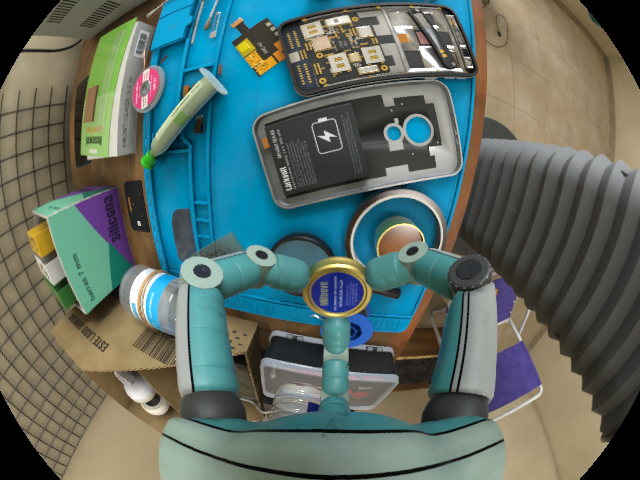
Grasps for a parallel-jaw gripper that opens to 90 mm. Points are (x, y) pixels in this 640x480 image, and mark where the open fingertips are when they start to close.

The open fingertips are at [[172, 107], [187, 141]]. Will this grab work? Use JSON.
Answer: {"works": true}

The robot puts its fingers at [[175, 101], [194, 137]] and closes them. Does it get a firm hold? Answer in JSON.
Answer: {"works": true}

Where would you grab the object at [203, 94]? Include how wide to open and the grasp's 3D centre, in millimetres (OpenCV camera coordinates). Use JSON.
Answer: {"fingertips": [[171, 109], [188, 140]], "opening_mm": 38, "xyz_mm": [-121, -99, 136]}

